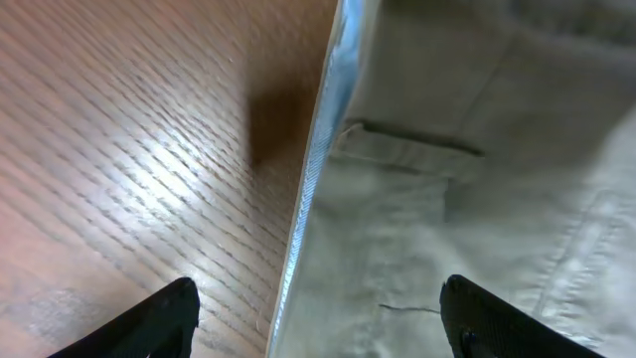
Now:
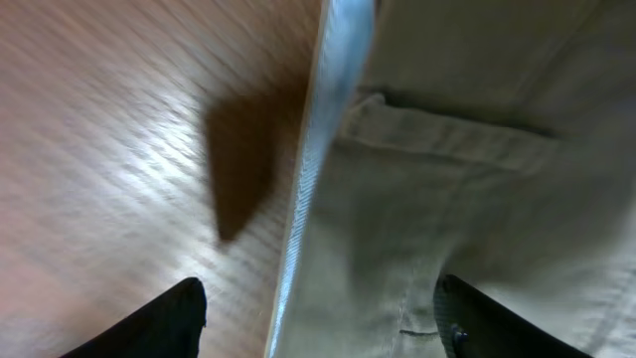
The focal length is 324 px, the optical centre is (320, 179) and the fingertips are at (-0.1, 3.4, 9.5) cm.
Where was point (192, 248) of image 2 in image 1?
[217, 239]
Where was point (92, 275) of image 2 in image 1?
[137, 260]
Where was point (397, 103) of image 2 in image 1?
[371, 129]
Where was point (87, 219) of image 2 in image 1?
[140, 213]
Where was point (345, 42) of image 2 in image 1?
[340, 85]
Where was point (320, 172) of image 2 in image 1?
[319, 178]
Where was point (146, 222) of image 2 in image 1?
[185, 216]
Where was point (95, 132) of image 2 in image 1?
[155, 146]
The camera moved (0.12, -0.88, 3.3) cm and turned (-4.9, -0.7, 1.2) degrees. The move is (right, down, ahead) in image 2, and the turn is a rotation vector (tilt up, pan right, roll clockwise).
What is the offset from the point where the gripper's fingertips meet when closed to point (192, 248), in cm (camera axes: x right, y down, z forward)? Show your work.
Match in image 1: (217, 239)
Lens distortion: small
Without the rotation = (217, 239) rotated by (4.9, 0.7, -1.2) degrees = (224, 213)
Parallax in y = 213 − 248 = -35 px
Pixels from centre = 213 − 179 = 34 px
Depth = (focal length × move down − pixels from centre × move ahead) / parallax = (324 × (-0.88) − 34 × 3.3) / (-35) = (-285.12 − 112.2) / (-35) = -397.32 / (-35) = 11.4 cm
Right of the camera = (x − centre x) × depth / focal length = (192 − 320) × 11.4 / 324 = -4.5 cm
Down from the camera = (y − centre y) × depth / focal length = (248 − 179) × 11.4 / 324 = 2.4 cm
From the fingertips = (right, down, depth) − fingertips = (-4.5, 2.4, 11.4) − (-0.1, 3.4, 9.5) = (-4.4, -1.0, 1.9) cm
Between the fingers? no
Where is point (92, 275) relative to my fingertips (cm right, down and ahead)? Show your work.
Match in image 1: (137, 260)
Lens distortion: small
Without the rotation = (137, 260) rotated by (4.9, 0.7, -1.2) degrees = (147, 234)
Parallax in x = 147 − 92 = 55 px
Pixels from centre = 147 − 320 = -173 px
Depth = (focal length × move right − pixels from centre × move ahead) / parallax = (324 × 0.12 − (-173) × 3.3) / 55 = (38.88 − (-570.9)) / 55 = 609.78 / 55 = 11.1 cm
Right of the camera = (x − centre x) × depth / focal length = (92 − 320) × 11.1 / 324 = -7.8 cm
Down from the camera = (y − centre y) × depth / focal length = (275 − 179) × 11.1 / 324 = 3.3 cm
From the fingertips = (right, down, depth) − fingertips = (-7.8, 3.3, 11.1) − (-0.1, 3.4, 9.5) = (-7.7, -0.1, 1.6) cm
Between the fingers? no
